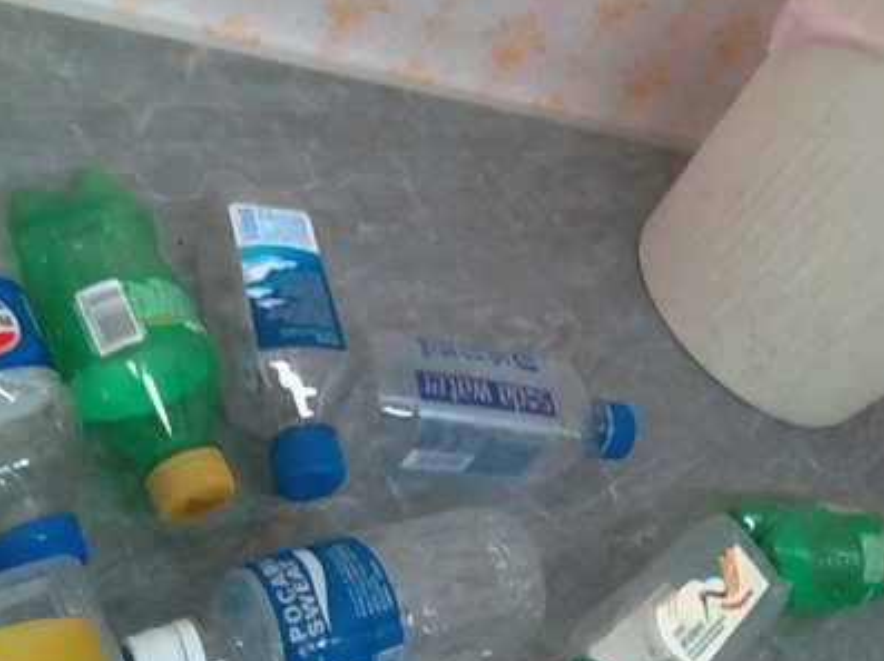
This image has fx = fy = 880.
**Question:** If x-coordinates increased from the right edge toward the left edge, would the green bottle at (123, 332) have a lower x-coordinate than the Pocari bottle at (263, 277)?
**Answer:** No

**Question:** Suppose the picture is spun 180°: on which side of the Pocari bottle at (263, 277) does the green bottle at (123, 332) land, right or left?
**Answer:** Right

